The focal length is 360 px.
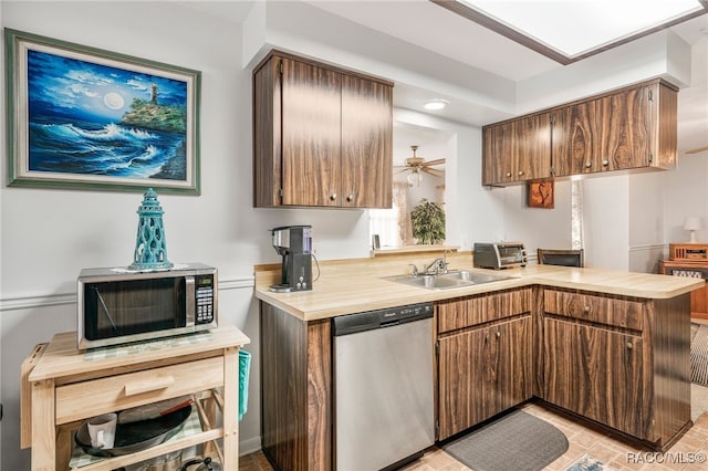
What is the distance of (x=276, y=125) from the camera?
1.87 meters

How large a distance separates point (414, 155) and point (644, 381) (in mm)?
3818

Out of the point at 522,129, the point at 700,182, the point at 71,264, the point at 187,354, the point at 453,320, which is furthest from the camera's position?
the point at 700,182

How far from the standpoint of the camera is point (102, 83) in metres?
1.71

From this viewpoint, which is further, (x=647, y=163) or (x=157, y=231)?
(x=647, y=163)

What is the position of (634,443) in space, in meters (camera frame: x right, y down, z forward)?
(1.62, 1.20, 2.09)

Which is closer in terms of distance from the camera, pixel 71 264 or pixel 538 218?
pixel 71 264

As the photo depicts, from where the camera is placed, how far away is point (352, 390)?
1.66m

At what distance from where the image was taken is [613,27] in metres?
1.84

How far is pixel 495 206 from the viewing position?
3.38m

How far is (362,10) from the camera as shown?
6.59 feet

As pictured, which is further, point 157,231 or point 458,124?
point 458,124

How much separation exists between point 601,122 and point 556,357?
163 cm

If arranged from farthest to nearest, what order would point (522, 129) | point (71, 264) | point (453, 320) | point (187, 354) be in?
point (522, 129), point (453, 320), point (71, 264), point (187, 354)

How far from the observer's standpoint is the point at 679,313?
87.0 inches

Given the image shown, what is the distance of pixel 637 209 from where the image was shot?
17.4 ft

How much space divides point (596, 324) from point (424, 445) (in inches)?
50.7

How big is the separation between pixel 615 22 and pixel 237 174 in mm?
2117

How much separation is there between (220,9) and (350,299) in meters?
1.68

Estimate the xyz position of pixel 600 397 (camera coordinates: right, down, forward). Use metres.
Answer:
(1.49, 0.98, 2.19)

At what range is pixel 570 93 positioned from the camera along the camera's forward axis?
262 centimetres

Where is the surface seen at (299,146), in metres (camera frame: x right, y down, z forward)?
(-0.29, -0.48, 1.93)

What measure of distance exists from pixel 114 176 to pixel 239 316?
3.14 ft
